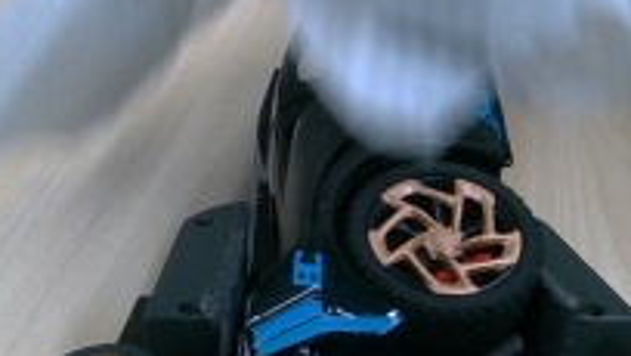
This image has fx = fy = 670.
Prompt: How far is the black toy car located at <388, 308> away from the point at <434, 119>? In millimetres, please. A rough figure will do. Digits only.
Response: 27

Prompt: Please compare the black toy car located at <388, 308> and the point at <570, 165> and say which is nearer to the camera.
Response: black toy car located at <388, 308>

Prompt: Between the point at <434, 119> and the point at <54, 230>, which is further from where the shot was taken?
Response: point at <54, 230>

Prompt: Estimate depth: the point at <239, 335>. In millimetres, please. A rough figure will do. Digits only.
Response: 77

